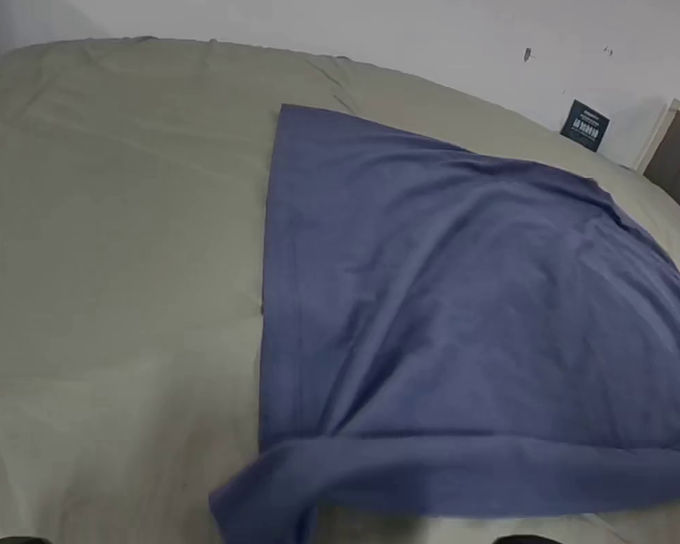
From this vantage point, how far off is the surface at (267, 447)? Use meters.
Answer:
Roughly 0.161 meters
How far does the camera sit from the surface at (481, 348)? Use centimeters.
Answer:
Roughly 24.9 centimeters
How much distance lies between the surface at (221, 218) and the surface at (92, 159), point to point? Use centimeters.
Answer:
Roughly 15.5 centimeters
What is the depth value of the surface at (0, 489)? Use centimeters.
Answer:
Roughly 10.6 centimeters
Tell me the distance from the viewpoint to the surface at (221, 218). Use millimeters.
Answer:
Roughly 277 millimeters
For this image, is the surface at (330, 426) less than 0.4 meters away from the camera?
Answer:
Yes
